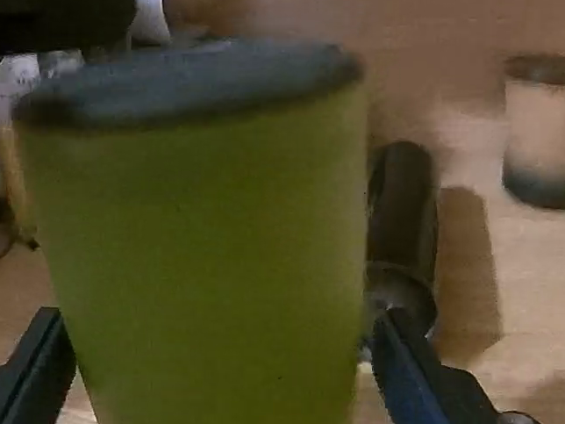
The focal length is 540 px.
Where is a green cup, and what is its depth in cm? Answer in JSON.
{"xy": [198, 184], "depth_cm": 7.3}
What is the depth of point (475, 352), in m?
0.264
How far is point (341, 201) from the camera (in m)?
0.084
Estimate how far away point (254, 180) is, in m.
0.074
